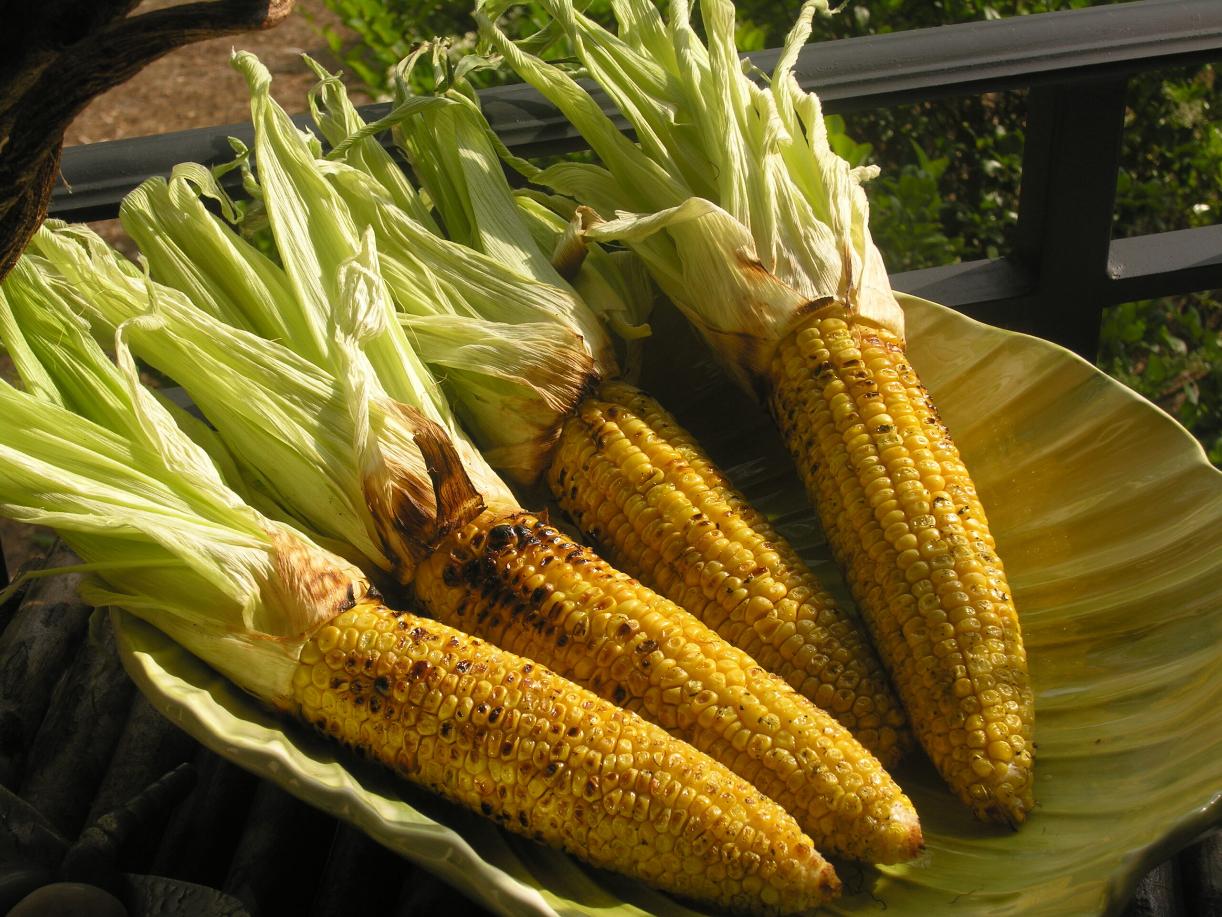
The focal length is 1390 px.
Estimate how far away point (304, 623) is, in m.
0.476
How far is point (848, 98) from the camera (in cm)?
65.6
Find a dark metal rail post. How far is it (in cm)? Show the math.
Pixel: (1070, 207)
Opposite edges: (1063, 344), (1076, 84)
Apparent size = sqrt((1076 - 1063)^2 + (344 - 84)^2) = 260 px
True size ≈ 13.0 cm
Depth = focal length * true size / apparent size = 1390 * 13.0 / 260 = 69.5 cm
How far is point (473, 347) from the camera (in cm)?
54.1
